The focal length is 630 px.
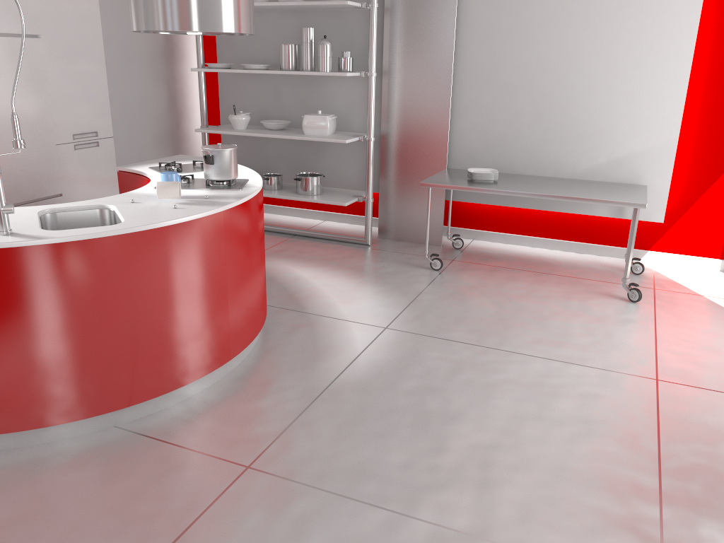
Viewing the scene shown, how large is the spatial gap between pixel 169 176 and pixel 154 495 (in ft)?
4.78

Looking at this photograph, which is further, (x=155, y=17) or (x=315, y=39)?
(x=315, y=39)

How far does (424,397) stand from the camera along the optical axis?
302 cm

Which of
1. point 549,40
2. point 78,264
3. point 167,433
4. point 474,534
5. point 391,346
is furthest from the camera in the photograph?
point 549,40

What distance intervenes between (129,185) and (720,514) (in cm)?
345

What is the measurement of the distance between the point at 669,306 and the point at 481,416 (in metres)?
2.08

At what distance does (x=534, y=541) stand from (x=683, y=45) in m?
3.75

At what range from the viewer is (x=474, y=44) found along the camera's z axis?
4933 millimetres

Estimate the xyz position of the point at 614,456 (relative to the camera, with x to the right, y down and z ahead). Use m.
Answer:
(1.05, 0.77, 2.60)

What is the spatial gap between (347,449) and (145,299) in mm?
1054

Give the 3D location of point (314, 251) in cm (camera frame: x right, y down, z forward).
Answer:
(-40, -17, 526)

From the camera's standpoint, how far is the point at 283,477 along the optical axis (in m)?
2.42

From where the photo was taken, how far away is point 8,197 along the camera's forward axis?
14.9ft

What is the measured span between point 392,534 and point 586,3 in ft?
13.2

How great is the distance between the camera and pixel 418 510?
226cm

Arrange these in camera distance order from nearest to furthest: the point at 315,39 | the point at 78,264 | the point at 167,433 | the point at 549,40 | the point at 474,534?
the point at 474,534 < the point at 78,264 < the point at 167,433 < the point at 549,40 < the point at 315,39

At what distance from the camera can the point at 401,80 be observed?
518 cm

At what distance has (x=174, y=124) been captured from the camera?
238 inches

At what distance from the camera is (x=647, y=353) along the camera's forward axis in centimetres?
352

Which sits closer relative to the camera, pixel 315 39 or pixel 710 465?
pixel 710 465

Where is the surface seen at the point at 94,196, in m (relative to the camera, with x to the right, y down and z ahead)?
(-2.25, -0.63, 5.27)

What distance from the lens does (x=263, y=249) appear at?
3502 millimetres

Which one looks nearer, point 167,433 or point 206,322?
point 167,433
